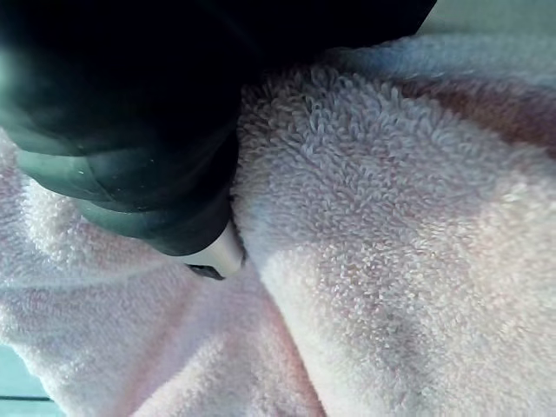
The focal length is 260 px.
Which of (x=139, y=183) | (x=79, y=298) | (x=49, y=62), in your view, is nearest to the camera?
(x=49, y=62)

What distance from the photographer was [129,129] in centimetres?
5.6

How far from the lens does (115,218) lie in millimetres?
63

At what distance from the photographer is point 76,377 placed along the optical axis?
0.343 ft

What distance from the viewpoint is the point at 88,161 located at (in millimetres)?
61

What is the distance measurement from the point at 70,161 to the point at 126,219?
0.018m

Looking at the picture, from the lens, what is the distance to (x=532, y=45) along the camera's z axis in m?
0.079

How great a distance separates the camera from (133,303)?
98 millimetres

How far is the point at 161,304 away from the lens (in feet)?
0.330

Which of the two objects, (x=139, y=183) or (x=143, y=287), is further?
(x=143, y=287)

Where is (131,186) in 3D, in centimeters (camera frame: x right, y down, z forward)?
(-3.4, -0.8, 6.3)

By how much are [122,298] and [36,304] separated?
29 mm

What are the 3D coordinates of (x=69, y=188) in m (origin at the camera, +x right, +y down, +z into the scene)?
(-0.049, -0.008, 0.064)

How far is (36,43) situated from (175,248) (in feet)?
0.153

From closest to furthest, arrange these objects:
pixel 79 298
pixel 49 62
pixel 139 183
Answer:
pixel 49 62
pixel 139 183
pixel 79 298

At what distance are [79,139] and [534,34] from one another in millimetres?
134

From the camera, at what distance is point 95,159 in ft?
0.200

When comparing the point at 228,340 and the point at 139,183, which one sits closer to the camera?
the point at 139,183

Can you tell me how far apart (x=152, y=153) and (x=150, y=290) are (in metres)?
0.059

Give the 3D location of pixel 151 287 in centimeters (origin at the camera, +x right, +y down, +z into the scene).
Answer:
(-4.5, 2.6, 9.8)

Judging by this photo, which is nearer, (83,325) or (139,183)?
(139,183)

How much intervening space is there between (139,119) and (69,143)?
1.6 centimetres

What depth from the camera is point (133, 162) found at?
6.2cm
